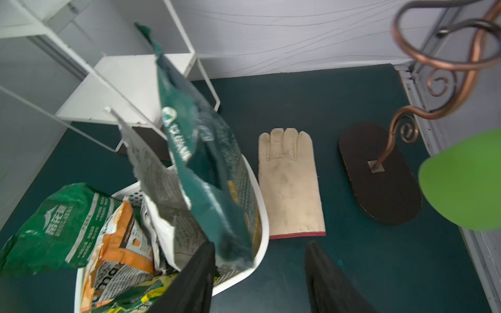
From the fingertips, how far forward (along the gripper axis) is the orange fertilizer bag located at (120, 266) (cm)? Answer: ~11.3 cm.
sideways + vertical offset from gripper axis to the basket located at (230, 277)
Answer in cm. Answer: 4.2 cm to the left, then 22.2 cm down.
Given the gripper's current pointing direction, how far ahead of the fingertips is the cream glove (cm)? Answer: ~29.4 cm.
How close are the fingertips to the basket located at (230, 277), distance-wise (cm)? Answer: ~25.4 cm.
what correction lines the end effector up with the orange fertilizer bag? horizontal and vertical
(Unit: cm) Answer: 21.7 cm to the left, then 18.9 cm down.
